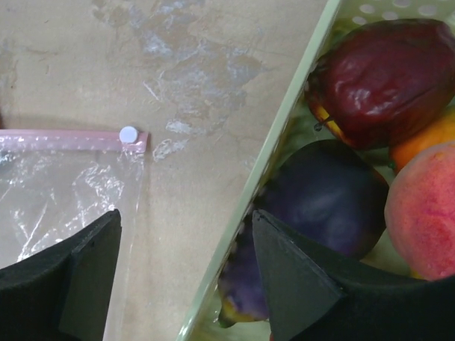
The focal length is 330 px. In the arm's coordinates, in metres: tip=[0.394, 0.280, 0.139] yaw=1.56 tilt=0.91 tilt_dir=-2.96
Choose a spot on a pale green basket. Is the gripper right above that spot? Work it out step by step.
Pale green basket: at (363, 2)
Where the gripper would land: (222, 208)
Error right in the image ~ 0.096 m
Error up in the image ~ 0.130 m
Image right, in the arm's axes = (cos(yaw), sin(yaw)) = (cos(1.56), sin(1.56)) = (0.011, 1.000)
Image up, in the arm's axes = (-sin(yaw), cos(yaw)) = (-1.000, 0.011)
Move = error right * image right + error up * image up = 0.096 * (0.011, 1.000) + 0.130 * (-1.000, 0.011) = (-0.129, 0.097) m
Target = tip + move = (0.394, 0.280) + (-0.129, 0.097) = (0.265, 0.377) m
Length of the move = sqrt((-0.129)**2 + 0.097**2) = 0.161 m
Lined up (within 0.02 m)? 0.161 >= 0.02, so no
